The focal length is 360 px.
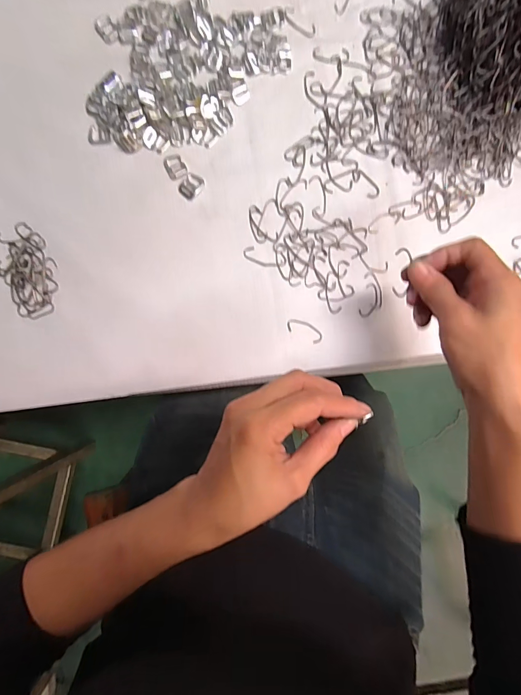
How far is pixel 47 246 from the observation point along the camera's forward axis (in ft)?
1.149

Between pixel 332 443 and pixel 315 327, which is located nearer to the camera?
pixel 332 443

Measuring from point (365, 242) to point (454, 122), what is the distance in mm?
150

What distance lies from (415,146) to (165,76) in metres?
0.256

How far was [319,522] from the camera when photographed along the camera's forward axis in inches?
14.18

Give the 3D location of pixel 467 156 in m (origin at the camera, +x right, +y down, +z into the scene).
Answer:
(0.208, -0.192, 0.361)

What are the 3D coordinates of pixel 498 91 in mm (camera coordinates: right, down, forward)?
(225, -242, 341)

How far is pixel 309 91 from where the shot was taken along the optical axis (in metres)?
0.361

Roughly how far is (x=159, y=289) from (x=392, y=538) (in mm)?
368

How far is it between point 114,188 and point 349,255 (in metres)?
0.241

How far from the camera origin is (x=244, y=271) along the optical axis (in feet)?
1.172

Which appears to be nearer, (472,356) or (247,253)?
(472,356)

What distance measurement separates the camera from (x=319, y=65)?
36.2 centimetres

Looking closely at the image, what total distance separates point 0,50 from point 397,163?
0.410 metres

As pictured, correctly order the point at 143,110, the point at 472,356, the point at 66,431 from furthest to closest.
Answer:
the point at 66,431 → the point at 143,110 → the point at 472,356

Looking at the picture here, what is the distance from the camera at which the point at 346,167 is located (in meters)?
0.360

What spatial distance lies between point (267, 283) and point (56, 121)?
0.880 feet

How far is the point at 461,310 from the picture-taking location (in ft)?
0.766

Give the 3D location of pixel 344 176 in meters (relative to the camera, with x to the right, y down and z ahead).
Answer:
(0.084, -0.170, 0.360)

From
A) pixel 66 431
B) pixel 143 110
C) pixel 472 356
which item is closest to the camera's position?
pixel 472 356

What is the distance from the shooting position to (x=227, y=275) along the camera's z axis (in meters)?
0.358

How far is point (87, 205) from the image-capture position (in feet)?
1.160
